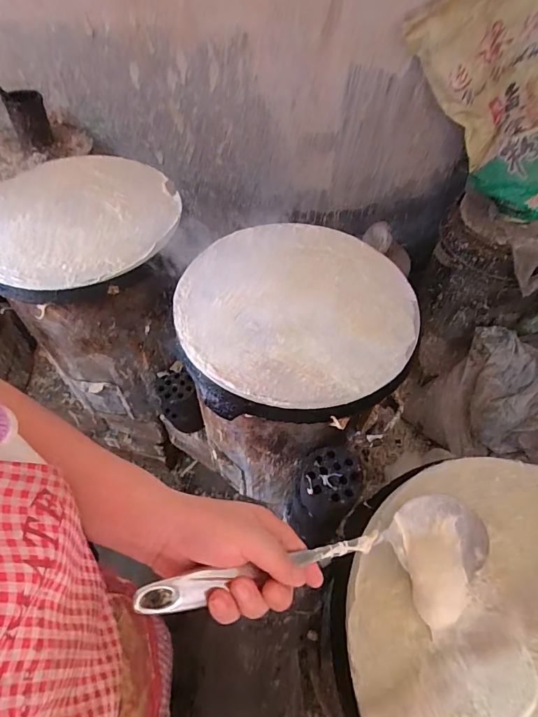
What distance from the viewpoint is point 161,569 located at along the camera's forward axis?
29.4cm

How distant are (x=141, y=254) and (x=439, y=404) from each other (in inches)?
48.46

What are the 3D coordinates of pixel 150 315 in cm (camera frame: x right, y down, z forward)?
(-24.1, -8.7, 84.4)

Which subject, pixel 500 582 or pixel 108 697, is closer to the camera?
pixel 108 697

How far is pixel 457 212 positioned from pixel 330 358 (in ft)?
4.142

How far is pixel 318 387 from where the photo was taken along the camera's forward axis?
573 millimetres

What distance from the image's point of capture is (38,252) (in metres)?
0.714

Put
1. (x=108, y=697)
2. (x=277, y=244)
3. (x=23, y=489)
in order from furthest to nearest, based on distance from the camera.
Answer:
(x=277, y=244)
(x=108, y=697)
(x=23, y=489)

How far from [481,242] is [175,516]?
141.0cm

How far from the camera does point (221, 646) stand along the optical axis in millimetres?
1205

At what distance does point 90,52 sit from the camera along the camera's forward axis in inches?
42.67

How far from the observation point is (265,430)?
0.663 meters

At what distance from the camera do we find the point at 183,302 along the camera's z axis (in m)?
0.663

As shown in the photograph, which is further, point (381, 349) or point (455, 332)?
point (455, 332)

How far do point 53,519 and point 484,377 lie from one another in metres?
1.435

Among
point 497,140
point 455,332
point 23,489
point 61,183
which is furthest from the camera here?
point 455,332

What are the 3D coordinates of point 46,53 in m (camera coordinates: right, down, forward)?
(-0.571, -0.783, 1.065)

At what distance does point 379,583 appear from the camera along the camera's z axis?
442mm

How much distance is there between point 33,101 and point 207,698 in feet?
5.309

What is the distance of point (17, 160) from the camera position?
1.081 metres

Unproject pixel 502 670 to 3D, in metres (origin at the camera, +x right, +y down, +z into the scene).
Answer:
(0.220, 0.294, 0.391)

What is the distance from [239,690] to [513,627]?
0.958 meters

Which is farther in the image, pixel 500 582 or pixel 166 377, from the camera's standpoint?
pixel 166 377
